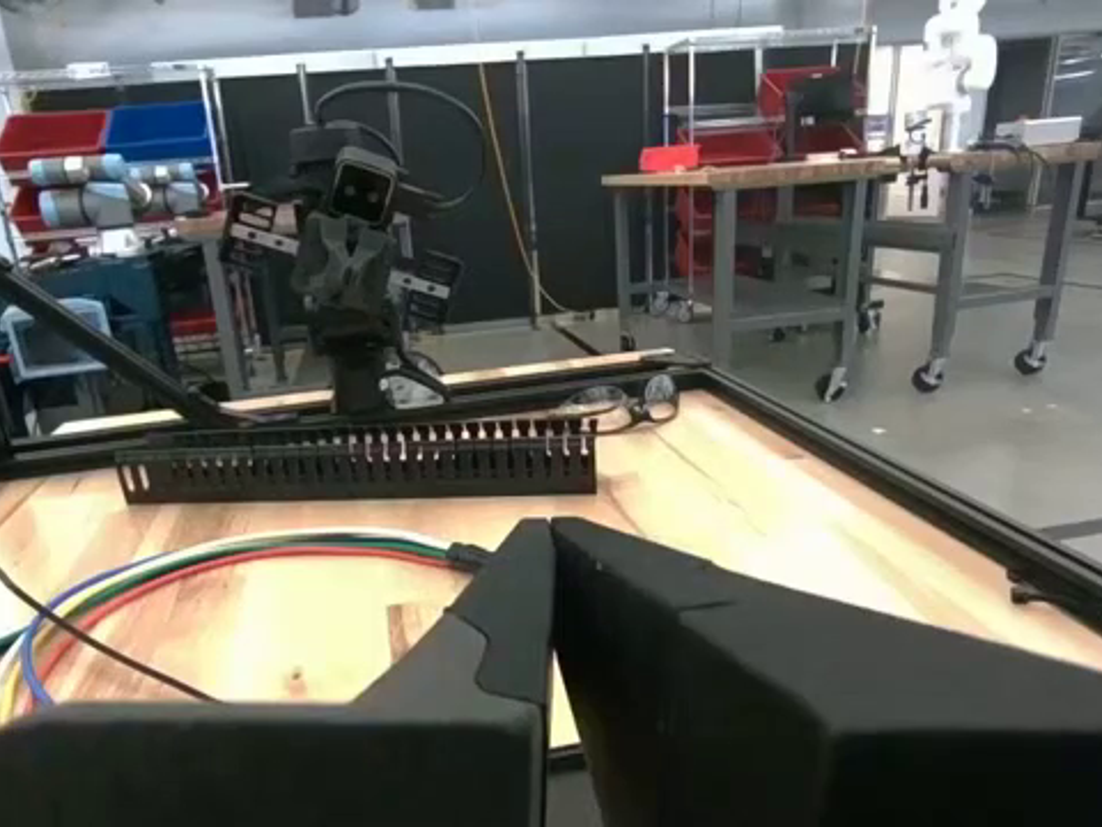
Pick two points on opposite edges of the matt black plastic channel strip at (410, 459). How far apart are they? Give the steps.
True size ≈ 40.6 cm
Endpoints: (118, 466), (595, 455)
Apparent size = √((595 − 118)² + (466 − 455)²) = 477 px
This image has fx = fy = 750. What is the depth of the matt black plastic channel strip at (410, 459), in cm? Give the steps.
Depth = focal length × true size ÷ apparent size = 750 × 40.6 ÷ 477 = 63.8 cm
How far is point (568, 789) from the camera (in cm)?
30.5
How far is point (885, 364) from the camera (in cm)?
358.2
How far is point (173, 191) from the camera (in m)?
3.134
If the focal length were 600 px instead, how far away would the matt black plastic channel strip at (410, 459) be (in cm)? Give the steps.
Depth = focal length × true size ÷ apparent size = 600 × 40.6 ÷ 477 = 51.1 cm
